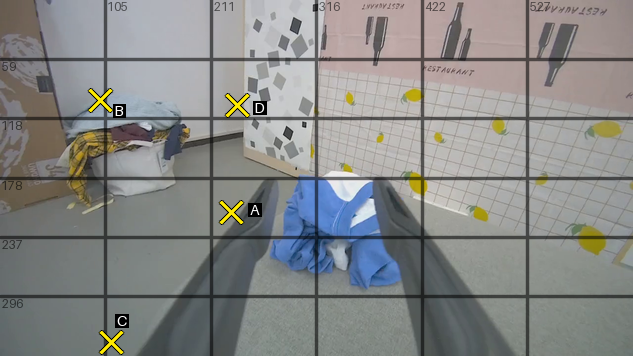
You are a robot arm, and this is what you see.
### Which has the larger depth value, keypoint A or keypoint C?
keypoint A

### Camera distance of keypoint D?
approximately 187.9cm

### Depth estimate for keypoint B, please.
approximately 102.1cm

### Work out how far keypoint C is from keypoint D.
approximately 161.3cm

